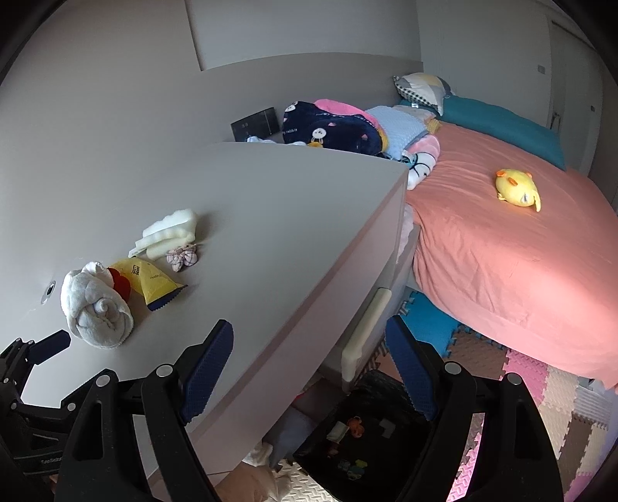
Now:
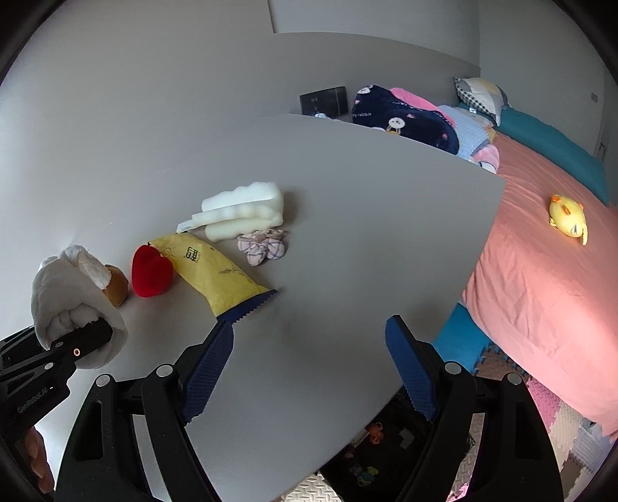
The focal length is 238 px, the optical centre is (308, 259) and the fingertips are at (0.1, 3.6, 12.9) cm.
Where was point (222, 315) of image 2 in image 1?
[150, 304]
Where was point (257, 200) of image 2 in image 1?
[176, 224]
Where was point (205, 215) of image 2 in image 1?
[143, 241]
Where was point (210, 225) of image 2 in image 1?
[149, 248]
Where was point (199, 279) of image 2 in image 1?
[140, 285]
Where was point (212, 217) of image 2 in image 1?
[148, 241]
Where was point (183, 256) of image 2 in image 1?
[131, 272]
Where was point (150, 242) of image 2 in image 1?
[111, 266]
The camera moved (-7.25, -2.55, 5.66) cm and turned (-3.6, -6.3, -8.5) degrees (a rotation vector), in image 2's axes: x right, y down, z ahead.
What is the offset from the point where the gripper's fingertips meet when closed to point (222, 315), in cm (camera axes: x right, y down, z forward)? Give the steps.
Same point in image 1: (150, 304)
Lens distortion: significant, but it mostly cancels in the depth
With the camera's turn undone = (150, 304) rotated by (3.6, 6.3, 8.5) degrees = (183, 266)
Shift in y = 266 - 315 = -49 px
Pixels from centre = 266 - 259 = 7 px
Depth = (focal length * move down - pixels from centre * move ahead) / shift = (238 * (-2.55) - 7 * 5.66) / (-49) = (-606.9 - 39.62) / (-49) = -646.52 / (-49) = 13.2 cm
Right of the camera ≈ -5.1 cm
Down from the camera ≈ 3.3 cm
From the fingertips = (right, down, depth) - fingertips = (-5.1, 3.3, 13.2) - (0.1, 3.6, 12.9) = (-5.2, -0.3, 0.3) cm
Between the fingers? no
